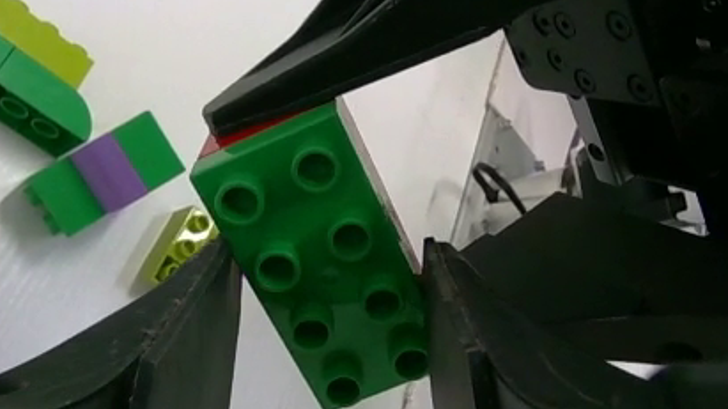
[INFO] object width the green brick located at <319, 261> (centimetres): 3
[INFO] the green brick located at <319, 261> depth from viewpoint (centimetres): 14
